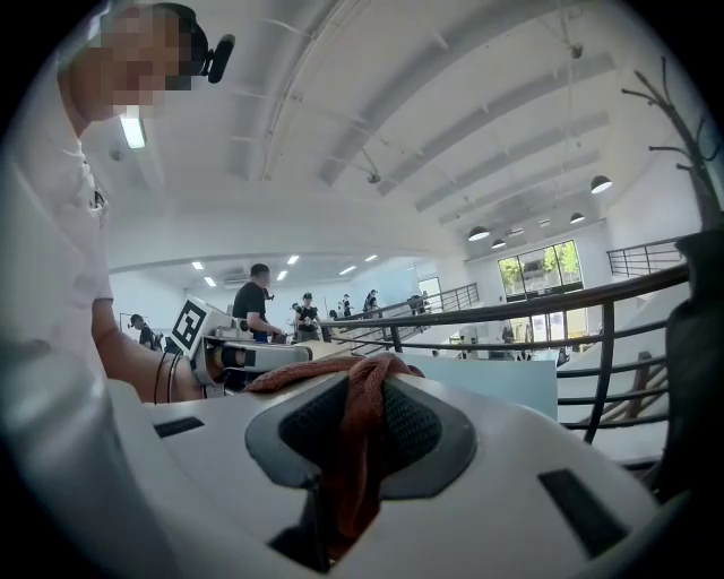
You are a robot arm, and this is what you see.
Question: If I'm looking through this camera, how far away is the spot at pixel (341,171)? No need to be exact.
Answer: ~2.7 m

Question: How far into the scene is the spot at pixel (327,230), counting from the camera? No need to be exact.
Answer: ~3.1 m

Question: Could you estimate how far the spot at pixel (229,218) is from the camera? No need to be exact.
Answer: ~2.1 m

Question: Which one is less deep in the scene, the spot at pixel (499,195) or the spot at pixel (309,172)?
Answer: the spot at pixel (309,172)

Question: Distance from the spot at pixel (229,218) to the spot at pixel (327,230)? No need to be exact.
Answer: ~1.7 m

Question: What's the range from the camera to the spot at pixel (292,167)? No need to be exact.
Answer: ~2.5 m

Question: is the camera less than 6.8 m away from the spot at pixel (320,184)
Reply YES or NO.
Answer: YES

